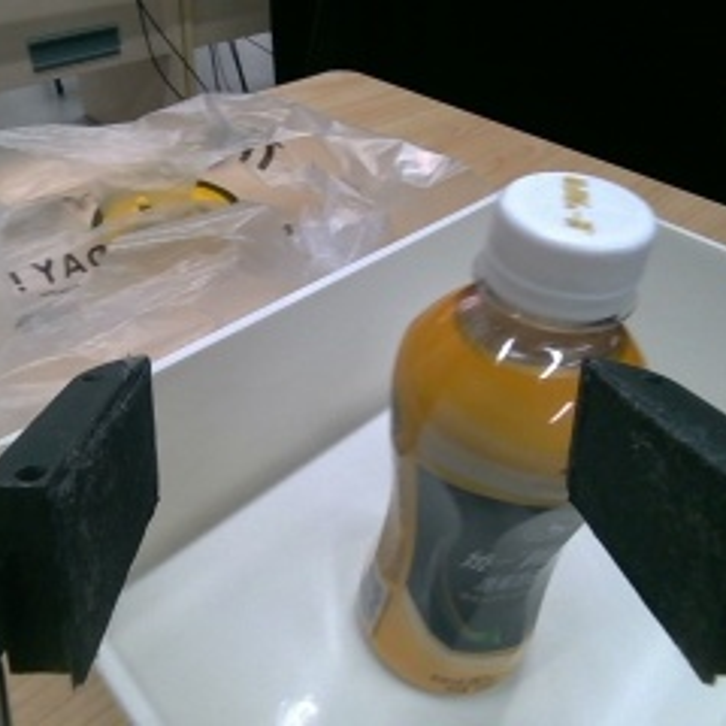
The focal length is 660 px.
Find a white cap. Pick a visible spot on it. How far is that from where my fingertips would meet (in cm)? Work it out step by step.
Where the fingertips would meet: pixel (350, 406), depth ≈ 11.4 cm
White cap: pixel (564, 258), depth ≈ 12.8 cm
Ahead = object depth − fingertip depth = 12.8 − 11.4 = 1.4 cm
Right of the fingertips ≈ 4.3 cm
Down from the fingertips ≈ -2.8 cm
Distance = √(ahead² + right² + down²) = √(1.4² + 4.3² + (-2.8)²) = 5.3 cm
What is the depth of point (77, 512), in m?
0.073
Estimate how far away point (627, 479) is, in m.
0.087
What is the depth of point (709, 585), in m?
0.072
